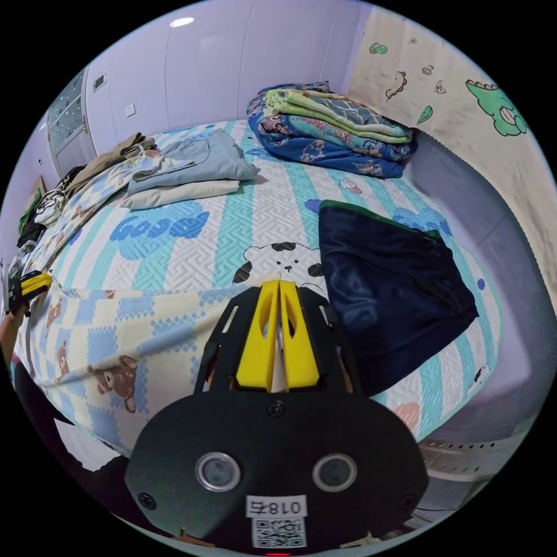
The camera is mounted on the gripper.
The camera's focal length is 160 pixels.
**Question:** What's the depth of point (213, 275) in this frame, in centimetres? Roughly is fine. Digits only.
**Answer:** 22

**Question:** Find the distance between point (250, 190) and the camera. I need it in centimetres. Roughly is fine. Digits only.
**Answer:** 32

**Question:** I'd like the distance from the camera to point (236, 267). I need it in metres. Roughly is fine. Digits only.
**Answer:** 0.23

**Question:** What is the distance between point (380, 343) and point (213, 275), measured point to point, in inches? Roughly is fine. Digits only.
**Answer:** 9

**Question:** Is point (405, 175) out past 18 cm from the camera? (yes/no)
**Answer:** yes

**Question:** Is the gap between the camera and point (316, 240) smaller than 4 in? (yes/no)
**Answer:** no

